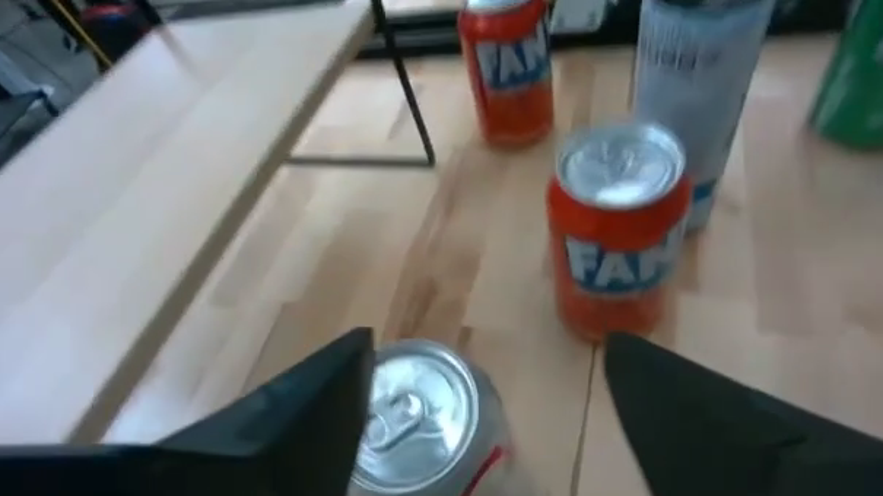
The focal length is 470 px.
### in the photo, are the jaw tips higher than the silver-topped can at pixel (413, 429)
Yes.

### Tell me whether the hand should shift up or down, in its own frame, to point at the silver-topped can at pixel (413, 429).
Go down.

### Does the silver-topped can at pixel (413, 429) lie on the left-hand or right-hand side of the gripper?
I'd say left.

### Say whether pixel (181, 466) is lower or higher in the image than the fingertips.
In the image, pixel (181, 466) appears lower than the fingertips.

